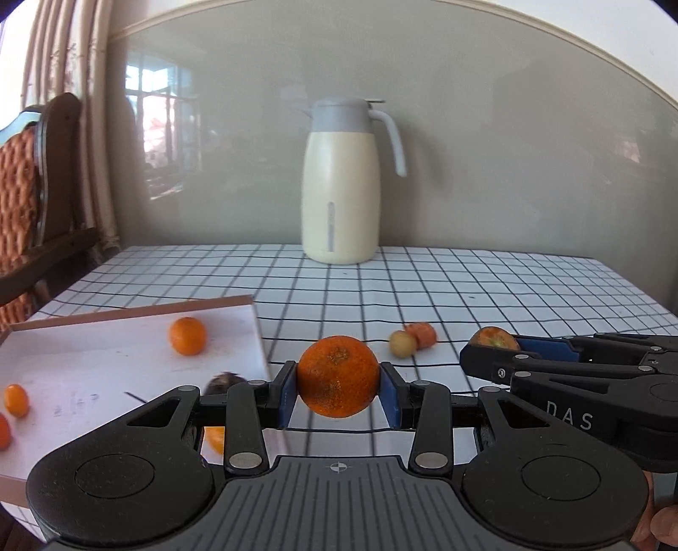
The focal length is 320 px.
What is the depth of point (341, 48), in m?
0.486
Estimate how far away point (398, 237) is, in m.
0.648
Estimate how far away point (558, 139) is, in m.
0.532
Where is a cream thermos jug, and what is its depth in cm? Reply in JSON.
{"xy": [340, 186], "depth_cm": 47.2}
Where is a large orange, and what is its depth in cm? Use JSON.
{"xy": [337, 371], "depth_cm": 12.8}
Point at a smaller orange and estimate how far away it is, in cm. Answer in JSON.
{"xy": [187, 332], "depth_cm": 28.4}
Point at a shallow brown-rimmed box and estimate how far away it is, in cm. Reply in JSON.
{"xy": [234, 332], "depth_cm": 32.3}
